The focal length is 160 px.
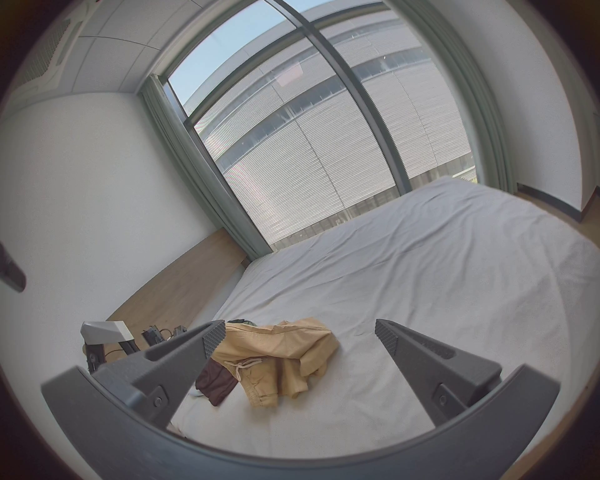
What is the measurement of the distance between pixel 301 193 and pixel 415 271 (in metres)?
1.134

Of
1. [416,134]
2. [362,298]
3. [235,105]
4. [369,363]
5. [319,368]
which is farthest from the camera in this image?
[235,105]

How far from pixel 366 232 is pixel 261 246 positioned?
1.024 m

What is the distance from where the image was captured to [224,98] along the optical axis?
1.152 meters

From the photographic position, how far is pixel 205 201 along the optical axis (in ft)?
4.689

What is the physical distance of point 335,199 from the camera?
4.540 feet

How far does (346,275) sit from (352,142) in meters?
1.079

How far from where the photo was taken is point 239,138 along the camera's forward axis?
4.271ft

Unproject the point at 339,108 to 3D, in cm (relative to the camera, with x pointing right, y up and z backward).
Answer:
(32.3, 106.5, -105.8)

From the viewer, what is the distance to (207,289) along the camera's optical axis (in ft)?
3.687

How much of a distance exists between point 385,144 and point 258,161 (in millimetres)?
1077

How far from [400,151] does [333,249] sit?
91.8cm

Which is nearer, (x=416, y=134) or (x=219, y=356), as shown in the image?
(x=219, y=356)

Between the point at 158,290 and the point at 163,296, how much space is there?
0.049m

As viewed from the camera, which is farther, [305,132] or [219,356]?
[305,132]

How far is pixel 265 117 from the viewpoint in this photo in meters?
1.189

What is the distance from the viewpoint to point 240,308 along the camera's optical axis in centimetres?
94.6

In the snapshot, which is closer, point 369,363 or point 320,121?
point 369,363

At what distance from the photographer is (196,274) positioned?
3.650 ft

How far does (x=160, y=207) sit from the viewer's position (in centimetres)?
108.2

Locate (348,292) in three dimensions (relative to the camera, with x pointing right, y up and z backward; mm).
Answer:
(198, -204, -613)

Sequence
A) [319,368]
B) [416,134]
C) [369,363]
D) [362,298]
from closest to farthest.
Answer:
[369,363] < [319,368] < [362,298] < [416,134]

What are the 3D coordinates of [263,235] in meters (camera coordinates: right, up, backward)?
(-0.370, 0.055, -1.665)
